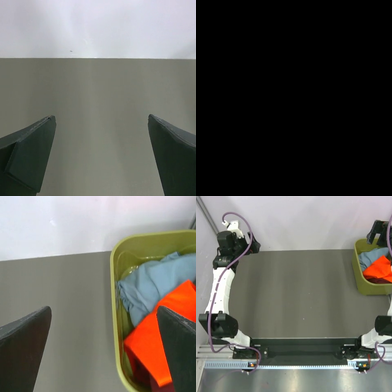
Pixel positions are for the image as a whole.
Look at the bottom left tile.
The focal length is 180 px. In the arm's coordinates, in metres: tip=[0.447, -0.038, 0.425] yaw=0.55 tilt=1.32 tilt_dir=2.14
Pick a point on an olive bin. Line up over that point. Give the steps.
Olive bin: at (116, 311)
Going straight down, the gripper lands at: (115, 344)
Offset right in the picture ≈ 0.005 m
Offset up in the picture ≈ 0.072 m
Picture right, in the arm's axes = (cos(yaw), sin(yaw)) = (cos(0.55), sin(0.55)) = (0.853, 0.523)
Picture up, in the arm's axes = (-sin(yaw), cos(yaw)) = (-0.523, 0.853)
Move = offset right * picture right + offset up * picture up = 0.005 * (0.853, 0.523) + 0.072 * (-0.523, 0.853) = (-0.033, 0.064) m
Target = tip + move = (0.447, -0.038) + (-0.033, 0.064) = (0.414, 0.026) m
Distance to move = sqrt((-0.033)^2 + 0.064^2) = 0.072 m
Lined up already (within 0.02 m)? 0.072 >= 0.02, so no
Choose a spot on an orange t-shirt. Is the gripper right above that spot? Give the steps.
Orange t-shirt: at (182, 300)
Going straight down, the gripper lands at: (115, 344)
Offset right in the picture ≈ 0.166 m
Offset up in the picture ≈ 0.104 m
Picture right, in the arm's axes = (cos(yaw), sin(yaw)) = (cos(0.55), sin(0.55)) = (0.853, 0.523)
Picture up, in the arm's axes = (-sin(yaw), cos(yaw)) = (-0.523, 0.853)
Move = offset right * picture right + offset up * picture up = 0.166 * (0.853, 0.523) + 0.104 * (-0.523, 0.853) = (0.087, 0.176) m
Target = tip + move = (0.447, -0.038) + (0.087, 0.176) = (0.534, 0.138) m
Distance to move = sqrt(0.087^2 + 0.176^2) = 0.196 m
Lined up (within 0.02 m)? 0.196 >= 0.02, so no
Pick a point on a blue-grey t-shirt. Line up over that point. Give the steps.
Blue-grey t-shirt: at (157, 281)
Going straight down, the gripper lands at: (115, 344)
Offset right in the picture ≈ 0.117 m
Offset up in the picture ≈ 0.170 m
Picture right, in the arm's axes = (cos(yaw), sin(yaw)) = (cos(0.55), sin(0.55)) = (0.853, 0.523)
Picture up, in the arm's axes = (-sin(yaw), cos(yaw)) = (-0.523, 0.853)
Move = offset right * picture right + offset up * picture up = 0.117 * (0.853, 0.523) + 0.170 * (-0.523, 0.853) = (0.011, 0.206) m
Target = tip + move = (0.447, -0.038) + (0.011, 0.206) = (0.458, 0.168) m
Distance to move = sqrt(0.011^2 + 0.206^2) = 0.206 m
Lined up already (within 0.02 m)? 0.206 >= 0.02, so no
